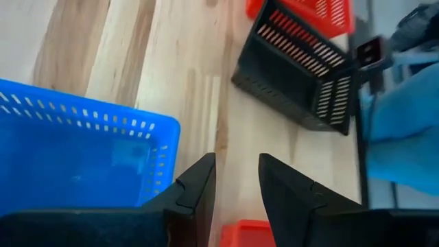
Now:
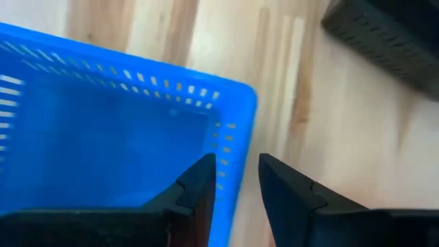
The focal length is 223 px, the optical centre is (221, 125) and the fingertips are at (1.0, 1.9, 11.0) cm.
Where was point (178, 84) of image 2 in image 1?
[124, 118]
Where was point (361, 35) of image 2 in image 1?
[253, 88]
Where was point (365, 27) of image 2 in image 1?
[254, 84]
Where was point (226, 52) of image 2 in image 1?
[164, 99]
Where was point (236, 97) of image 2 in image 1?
[166, 127]
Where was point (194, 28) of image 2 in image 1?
[140, 83]
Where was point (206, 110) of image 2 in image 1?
[145, 139]
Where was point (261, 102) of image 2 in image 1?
[193, 134]
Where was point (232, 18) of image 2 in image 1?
[169, 75]
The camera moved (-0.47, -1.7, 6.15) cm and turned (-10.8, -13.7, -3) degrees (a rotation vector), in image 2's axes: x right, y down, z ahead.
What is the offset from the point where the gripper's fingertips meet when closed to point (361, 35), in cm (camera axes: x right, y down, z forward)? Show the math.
Match in image 1: (253, 88)
Lens distortion: small
Without the rotation = (253, 88) rotated by (10.8, 13.7, 3) degrees = (317, 42)
Shift in x = 317 - 361 = -44 px
Pixels from centre = 317 - 221 = 96 px
Depth = (focal length · move right - pixels from centre · move ahead) / shift = (223 · (-0.47) - 96 · 6.15) / (-44) = (-104.81 - 590.4) / (-44) = -695.21 / (-44) = 15.8 cm
Right of the camera ≈ 10.1 cm
Down from the camera ≈ -6.5 cm
Offset = (right, down, depth) - fingertips = (10.1, -6.5, 15.8) - (1.0, 1.9, 11.0) = (9.1, -8.4, 4.8) cm
If I closed now, would that point be between the fingertips? no
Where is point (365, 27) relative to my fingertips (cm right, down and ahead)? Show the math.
Match in image 1: (254, 84)
Lens distortion: small
Without the rotation = (254, 84) rotated by (10.8, 13.7, 3) degrees = (319, 37)
Shift in x = 319 - 365 = -46 px
Pixels from centre = 319 - 221 = 98 px
Depth = (focal length · move right - pixels from centre · move ahead) / shift = (223 · (-0.47) - 98 · 6.15) / (-46) = (-104.81 - 602.7) / (-46) = -707.51 / (-46) = 15.4 cm
Right of the camera ≈ 10.1 cm
Down from the camera ≈ -6.9 cm
Offset = (right, down, depth) - fingertips = (10.1, -6.9, 15.4) - (1.0, 1.9, 11.0) = (9.1, -8.8, 4.4) cm
If I closed now, would that point be between the fingertips? no
